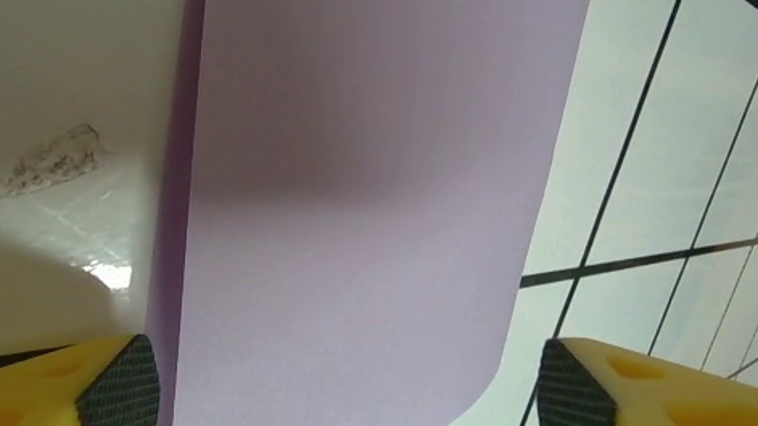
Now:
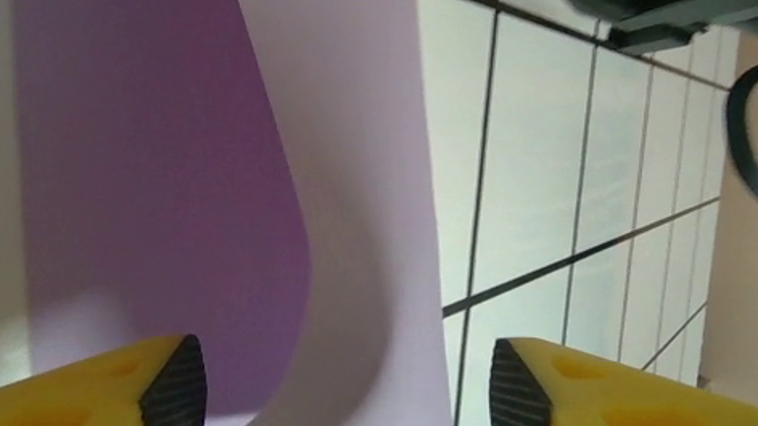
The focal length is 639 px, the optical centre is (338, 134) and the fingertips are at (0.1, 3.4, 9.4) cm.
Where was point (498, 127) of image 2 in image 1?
[657, 95]
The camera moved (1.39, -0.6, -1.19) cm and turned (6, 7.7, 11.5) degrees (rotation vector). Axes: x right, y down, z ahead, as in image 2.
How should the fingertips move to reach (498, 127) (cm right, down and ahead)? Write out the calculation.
Same point in image 1: (657, 95)
Lens distortion: small
Corrected for the turn = (657, 95) rotated by (-6, -7.7, -11.5) degrees = (548, 111)
Disparity in x = 548 − 498 = 50 px
Pixels from centre = 548 − 338 = 210 px
Depth = (focal length × move right − pixels from centre × move ahead) ÷ disparity = (639 × 1.39 − 210 × (-1.19)) ÷ 50 = (888.21 − (-249.9)) ÷ 50 = 1138.11 ÷ 50 = 22.8 cm
Right of the camera = (x − centre x) × depth ÷ focal length = (498 − 338) × 22.8 ÷ 639 = 5.7 cm
Down from the camera = (y − centre y) × depth ÷ focal length = (127 − 134) × 22.8 ÷ 639 = -0.2 cm
Offset = (right, down, depth) − fingertips = (5.7, -0.2, 22.8) − (0.1, 3.4, 9.4) = (5.6, -3.6, 13.4) cm
Would the fingertips close on that exact spot? no
